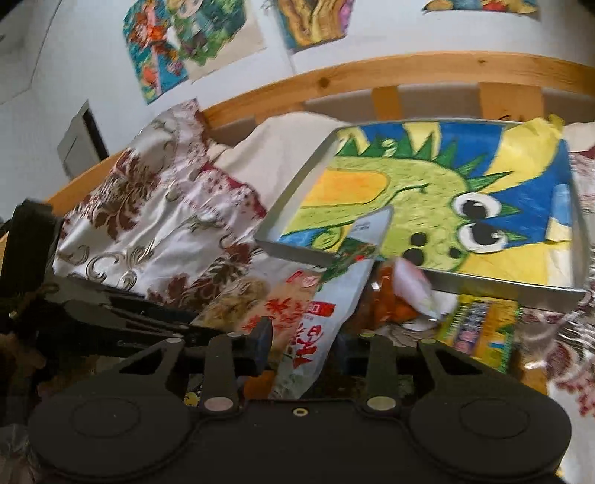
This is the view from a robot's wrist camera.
lens-to-pixel (378, 146) distance (cm) = 38.9
the wall @ (111, 62) depth from viewpoint (cm) = 65.7
the yellow-green pack @ (479, 328) camera distance (cm) = 15.0
the orange-and-white pack @ (394, 298) depth (from camera) (cm) = 19.2
